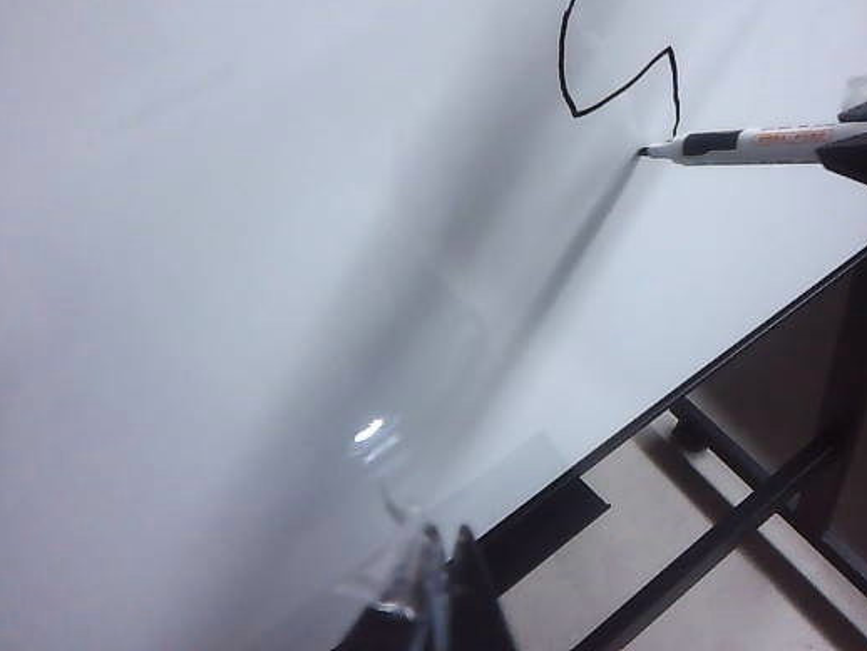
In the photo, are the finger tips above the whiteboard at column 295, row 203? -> no
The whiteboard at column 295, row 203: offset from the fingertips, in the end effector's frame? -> left: 7.0 cm / down: 3.5 cm / forward: 17.5 cm
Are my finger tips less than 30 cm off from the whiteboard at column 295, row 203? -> yes
